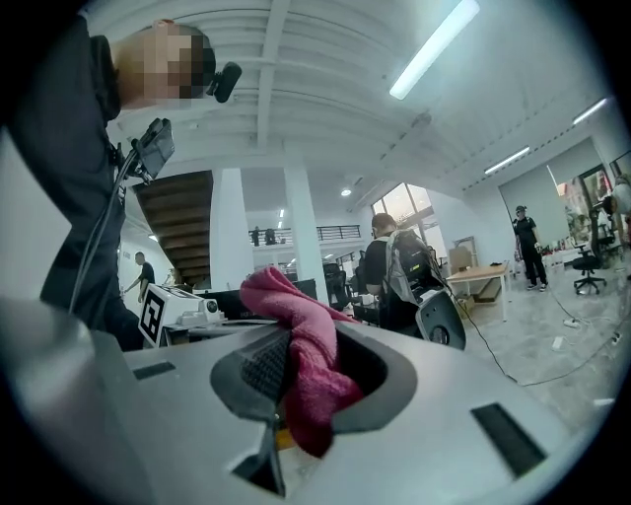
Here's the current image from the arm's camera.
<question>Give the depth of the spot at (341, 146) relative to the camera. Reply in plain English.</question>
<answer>The spot at (341, 146) has a depth from the camera of 6.3 feet.</answer>
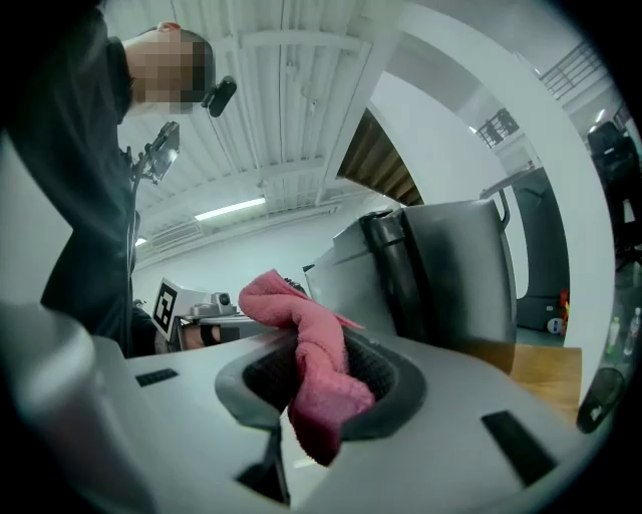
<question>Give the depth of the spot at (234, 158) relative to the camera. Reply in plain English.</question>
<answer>The spot at (234, 158) has a depth from the camera of 5.7 feet.</answer>
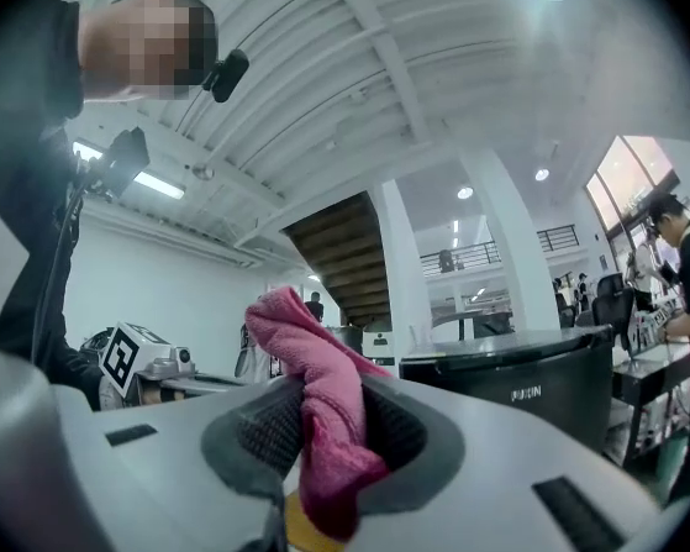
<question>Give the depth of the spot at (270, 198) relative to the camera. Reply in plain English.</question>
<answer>The spot at (270, 198) has a depth from the camera of 6.8 feet.</answer>
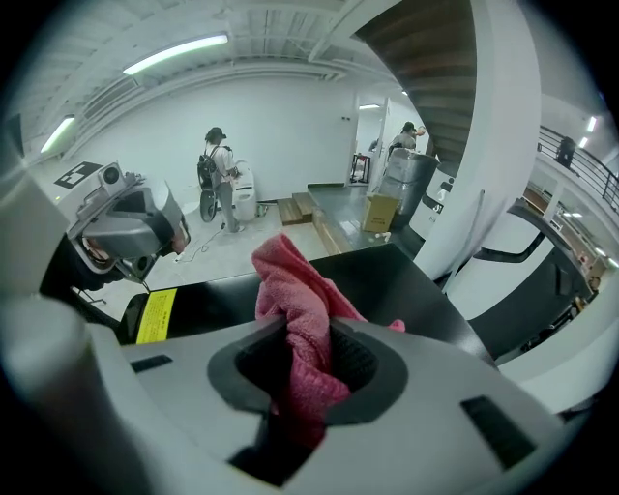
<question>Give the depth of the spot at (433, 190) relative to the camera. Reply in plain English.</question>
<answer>The spot at (433, 190) has a depth from the camera of 4.0 feet.</answer>
